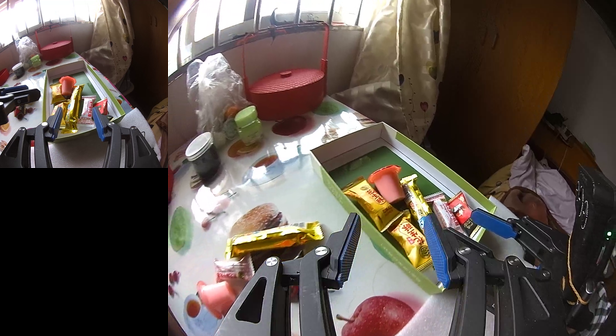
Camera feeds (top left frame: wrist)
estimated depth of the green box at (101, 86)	19.6 cm
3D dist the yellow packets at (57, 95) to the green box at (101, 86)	11.3 cm
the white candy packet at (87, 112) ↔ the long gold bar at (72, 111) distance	2.8 cm
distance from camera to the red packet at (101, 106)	15.3 cm
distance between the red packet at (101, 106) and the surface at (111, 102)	2.7 cm
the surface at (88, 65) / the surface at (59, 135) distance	21.7 cm
